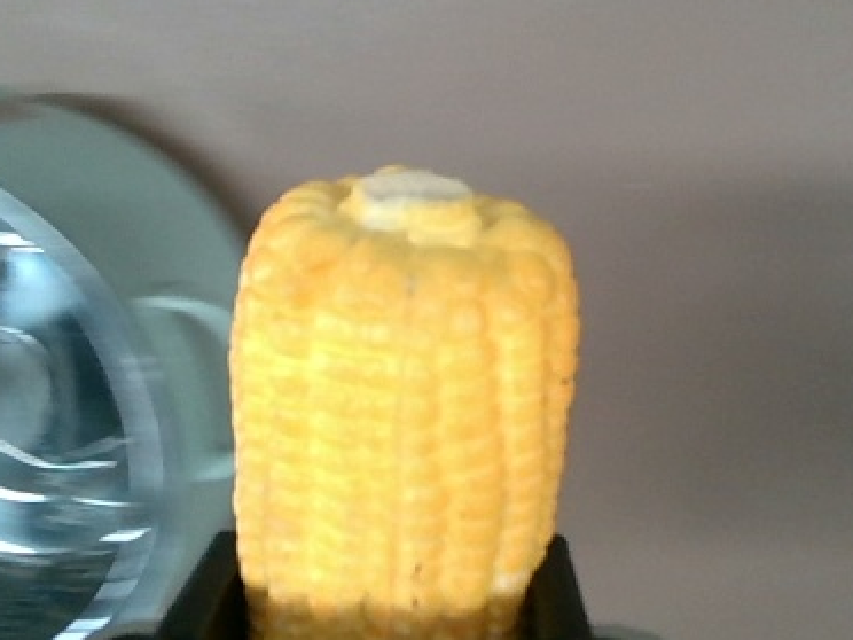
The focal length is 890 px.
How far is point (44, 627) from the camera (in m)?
0.356
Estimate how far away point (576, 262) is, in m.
0.410
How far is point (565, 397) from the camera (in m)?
0.127
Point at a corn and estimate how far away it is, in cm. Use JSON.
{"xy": [409, 308], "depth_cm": 11.1}
